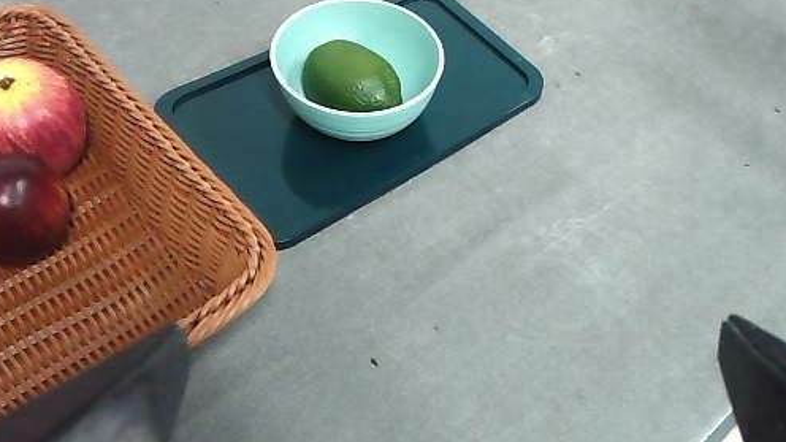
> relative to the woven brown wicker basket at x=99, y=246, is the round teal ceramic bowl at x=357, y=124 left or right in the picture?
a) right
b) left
a)
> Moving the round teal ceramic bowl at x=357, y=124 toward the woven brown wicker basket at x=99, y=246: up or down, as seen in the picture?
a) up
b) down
b)
